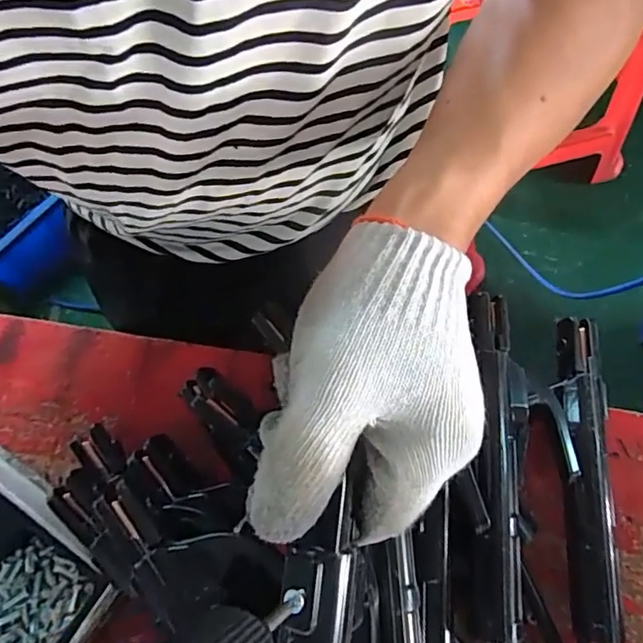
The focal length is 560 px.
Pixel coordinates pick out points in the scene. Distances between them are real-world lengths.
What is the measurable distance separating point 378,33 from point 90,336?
308 mm

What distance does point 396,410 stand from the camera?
208 mm

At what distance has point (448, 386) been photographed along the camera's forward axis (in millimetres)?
209

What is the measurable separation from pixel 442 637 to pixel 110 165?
309 mm

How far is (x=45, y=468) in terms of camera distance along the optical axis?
1.380 feet

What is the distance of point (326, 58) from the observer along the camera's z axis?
0.260 metres

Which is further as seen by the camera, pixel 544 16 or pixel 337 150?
pixel 337 150

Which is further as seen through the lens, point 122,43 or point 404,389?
point 122,43

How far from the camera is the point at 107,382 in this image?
1.411 feet

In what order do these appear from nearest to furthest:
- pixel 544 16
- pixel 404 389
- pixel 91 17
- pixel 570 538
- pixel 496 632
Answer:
pixel 404 389
pixel 91 17
pixel 544 16
pixel 496 632
pixel 570 538

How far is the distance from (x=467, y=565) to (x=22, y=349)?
34.8 cm

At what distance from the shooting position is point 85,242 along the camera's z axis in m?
0.525

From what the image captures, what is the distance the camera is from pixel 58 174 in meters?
0.337

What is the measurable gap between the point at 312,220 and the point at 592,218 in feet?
3.306

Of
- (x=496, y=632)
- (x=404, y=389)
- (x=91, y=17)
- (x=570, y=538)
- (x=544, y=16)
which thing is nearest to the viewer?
(x=404, y=389)

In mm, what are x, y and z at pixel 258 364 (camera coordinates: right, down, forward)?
(-41, 30, 413)

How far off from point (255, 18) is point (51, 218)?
3.985ft

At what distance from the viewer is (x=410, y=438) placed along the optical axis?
0.691 feet

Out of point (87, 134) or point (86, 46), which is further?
point (87, 134)

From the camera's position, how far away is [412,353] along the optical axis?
206 mm

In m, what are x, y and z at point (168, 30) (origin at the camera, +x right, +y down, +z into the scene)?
(-0.061, -0.122, 0.240)

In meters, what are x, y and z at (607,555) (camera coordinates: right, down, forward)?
(0.171, 0.138, 0.314)

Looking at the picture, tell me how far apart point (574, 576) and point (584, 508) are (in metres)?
0.040
